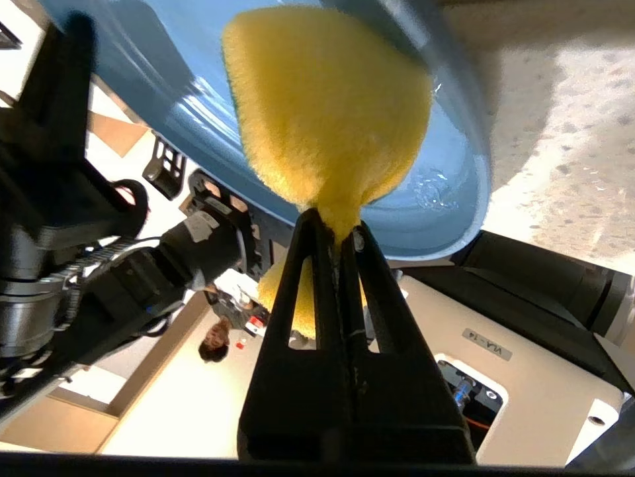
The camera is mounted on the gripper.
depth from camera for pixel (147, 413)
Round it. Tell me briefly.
124 in from the camera.
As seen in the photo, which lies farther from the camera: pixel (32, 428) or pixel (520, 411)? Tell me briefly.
The farther one is pixel (32, 428).
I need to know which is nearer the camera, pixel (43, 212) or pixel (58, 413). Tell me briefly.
Pixel (43, 212) is closest.
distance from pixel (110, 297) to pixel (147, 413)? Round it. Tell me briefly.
Somewhere around 125 in.
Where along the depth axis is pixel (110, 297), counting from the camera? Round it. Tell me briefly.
17 in or so.
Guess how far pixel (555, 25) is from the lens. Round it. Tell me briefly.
Its depth is about 4 in.
